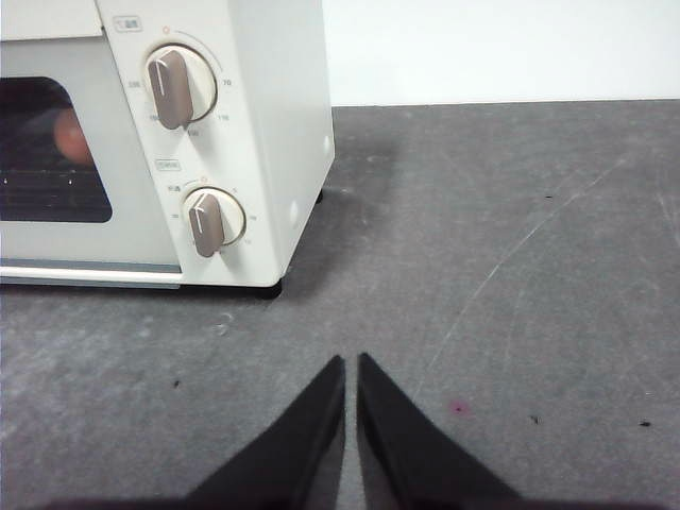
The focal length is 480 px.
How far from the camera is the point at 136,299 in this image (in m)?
0.340

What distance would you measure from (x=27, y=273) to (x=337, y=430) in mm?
313

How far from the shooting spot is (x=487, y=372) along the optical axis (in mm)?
266

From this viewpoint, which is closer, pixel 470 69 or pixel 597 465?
pixel 597 465

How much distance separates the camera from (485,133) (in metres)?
0.564

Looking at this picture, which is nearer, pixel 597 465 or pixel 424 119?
pixel 597 465

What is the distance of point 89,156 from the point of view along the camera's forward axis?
0.268 metres

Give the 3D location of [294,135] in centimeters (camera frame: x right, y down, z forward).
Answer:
(-3.5, -7.7, 31.1)

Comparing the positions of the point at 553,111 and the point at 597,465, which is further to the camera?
the point at 553,111

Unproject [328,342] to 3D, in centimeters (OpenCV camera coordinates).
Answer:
(-1.2, 5.5, 29.2)

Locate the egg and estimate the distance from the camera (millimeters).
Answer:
[70,137], 263 millimeters

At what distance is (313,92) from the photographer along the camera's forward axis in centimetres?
35.8

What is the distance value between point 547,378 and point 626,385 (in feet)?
0.129

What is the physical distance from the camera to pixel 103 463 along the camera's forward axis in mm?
233

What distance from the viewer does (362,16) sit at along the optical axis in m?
0.613

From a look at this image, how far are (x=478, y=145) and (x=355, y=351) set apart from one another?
34.1cm

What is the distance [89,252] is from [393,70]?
0.475 metres

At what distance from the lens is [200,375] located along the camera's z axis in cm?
27.7
